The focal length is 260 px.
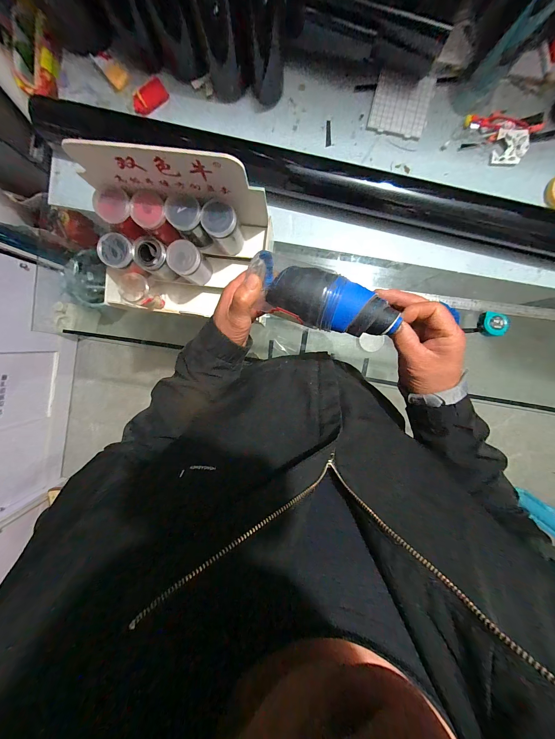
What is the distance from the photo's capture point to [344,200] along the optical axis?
0.789 metres

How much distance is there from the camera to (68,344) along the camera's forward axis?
1470 mm

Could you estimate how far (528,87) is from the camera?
69.4 cm

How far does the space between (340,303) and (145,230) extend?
0.512 metres

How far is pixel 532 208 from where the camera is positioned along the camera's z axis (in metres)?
0.749

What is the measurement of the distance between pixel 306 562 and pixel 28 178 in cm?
195.1

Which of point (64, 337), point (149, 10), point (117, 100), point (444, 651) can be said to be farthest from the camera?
point (64, 337)

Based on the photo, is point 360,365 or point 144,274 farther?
point 360,365

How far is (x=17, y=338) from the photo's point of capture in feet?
3.946

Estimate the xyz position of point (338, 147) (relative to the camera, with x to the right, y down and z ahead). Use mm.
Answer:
(167, -603, 720)

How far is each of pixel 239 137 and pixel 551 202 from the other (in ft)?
2.850

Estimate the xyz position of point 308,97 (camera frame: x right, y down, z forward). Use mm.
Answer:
(85, -735, 714)

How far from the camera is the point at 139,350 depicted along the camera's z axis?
1.556m

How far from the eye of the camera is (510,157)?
704 mm

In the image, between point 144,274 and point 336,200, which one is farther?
point 336,200

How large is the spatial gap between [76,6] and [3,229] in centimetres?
85.2

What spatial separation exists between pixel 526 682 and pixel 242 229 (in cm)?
73.5

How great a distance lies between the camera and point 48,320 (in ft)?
4.281

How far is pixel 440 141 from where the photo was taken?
708 millimetres

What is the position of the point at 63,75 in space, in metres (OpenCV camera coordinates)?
(-0.583, -0.802, 0.721)

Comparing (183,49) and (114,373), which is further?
(114,373)

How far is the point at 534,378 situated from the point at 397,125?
2.855 feet

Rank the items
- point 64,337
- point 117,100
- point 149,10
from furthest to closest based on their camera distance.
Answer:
point 64,337 → point 117,100 → point 149,10
